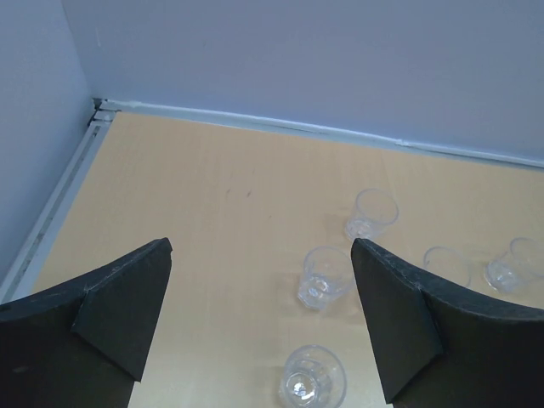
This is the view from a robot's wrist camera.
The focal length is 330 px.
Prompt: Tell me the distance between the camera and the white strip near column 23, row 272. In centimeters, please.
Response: Approx. 42.0 centimeters.

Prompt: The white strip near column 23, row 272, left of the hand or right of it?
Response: Left.

